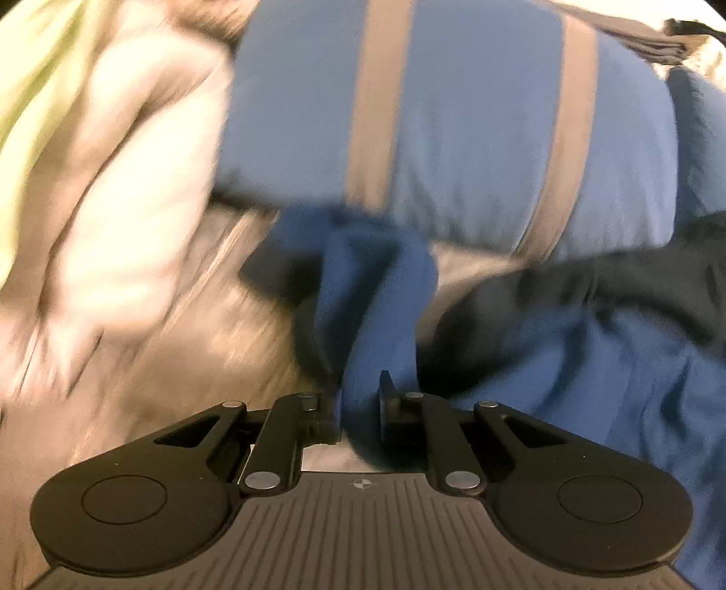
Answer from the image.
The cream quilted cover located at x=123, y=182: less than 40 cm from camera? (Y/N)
Y

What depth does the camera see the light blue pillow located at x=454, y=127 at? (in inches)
11.6 in

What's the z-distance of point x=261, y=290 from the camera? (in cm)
30.2 cm

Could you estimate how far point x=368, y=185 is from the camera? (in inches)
13.8 in

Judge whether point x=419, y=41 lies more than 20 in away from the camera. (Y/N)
N

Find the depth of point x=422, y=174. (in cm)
32.8 cm

